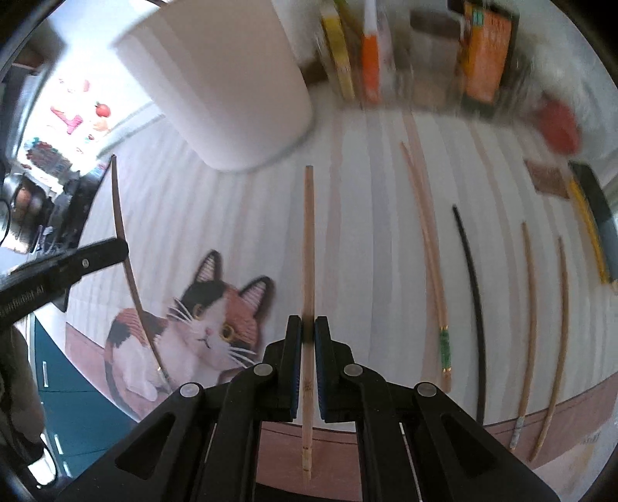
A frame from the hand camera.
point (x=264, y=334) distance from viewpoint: 0.21 m
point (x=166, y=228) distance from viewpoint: 0.28 m
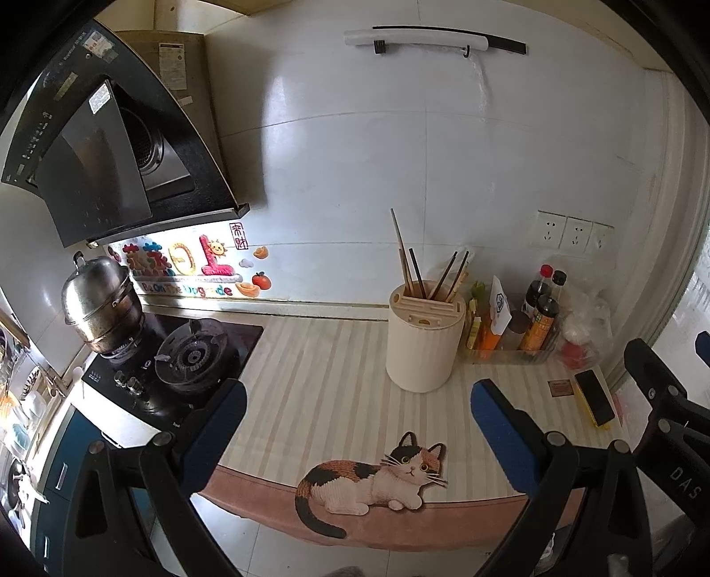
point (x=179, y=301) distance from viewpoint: 0.83 m
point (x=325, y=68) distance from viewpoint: 0.37 m
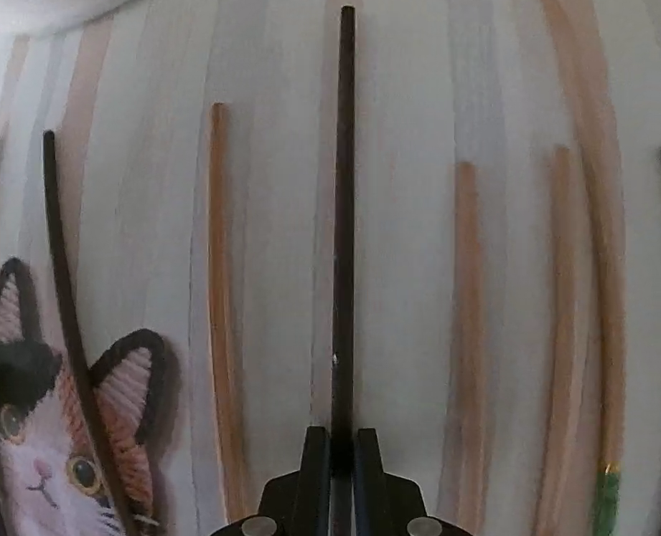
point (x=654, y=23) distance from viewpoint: 0.12 m
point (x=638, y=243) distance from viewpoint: 0.12 m
